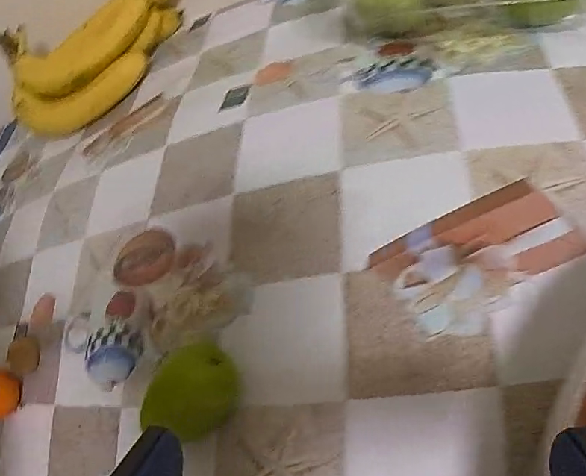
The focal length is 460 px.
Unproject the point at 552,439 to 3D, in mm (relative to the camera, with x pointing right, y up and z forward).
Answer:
(83, -64, 120)

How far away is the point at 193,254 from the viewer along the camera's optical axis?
0.267 meters

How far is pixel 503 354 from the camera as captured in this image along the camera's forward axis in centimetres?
17.1

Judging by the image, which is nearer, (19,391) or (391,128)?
(391,128)

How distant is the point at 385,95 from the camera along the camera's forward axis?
269 mm

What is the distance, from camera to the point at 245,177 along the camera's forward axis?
0.279 m

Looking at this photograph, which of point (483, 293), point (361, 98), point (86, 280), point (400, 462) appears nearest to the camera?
point (400, 462)

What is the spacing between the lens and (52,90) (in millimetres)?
394

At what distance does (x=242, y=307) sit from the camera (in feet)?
0.770

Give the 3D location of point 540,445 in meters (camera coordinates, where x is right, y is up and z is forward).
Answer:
(0.096, -0.080, 0.146)

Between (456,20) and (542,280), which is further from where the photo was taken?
(456,20)

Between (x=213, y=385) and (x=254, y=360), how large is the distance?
31mm

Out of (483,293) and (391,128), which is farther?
(391,128)

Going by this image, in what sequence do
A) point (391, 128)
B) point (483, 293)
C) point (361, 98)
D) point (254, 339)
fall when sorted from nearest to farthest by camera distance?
point (483, 293), point (254, 339), point (391, 128), point (361, 98)

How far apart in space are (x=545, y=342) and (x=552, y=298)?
0.81 inches

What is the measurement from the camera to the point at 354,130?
0.866 ft

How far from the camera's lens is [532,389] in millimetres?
159

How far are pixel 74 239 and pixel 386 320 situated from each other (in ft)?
0.829

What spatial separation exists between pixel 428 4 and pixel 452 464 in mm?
270

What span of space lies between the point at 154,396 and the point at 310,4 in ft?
1.110

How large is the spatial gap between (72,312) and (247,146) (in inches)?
6.47

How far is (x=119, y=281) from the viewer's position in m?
0.284

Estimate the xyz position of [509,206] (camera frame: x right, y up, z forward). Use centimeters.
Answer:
(10.3, 1.8, 20.3)
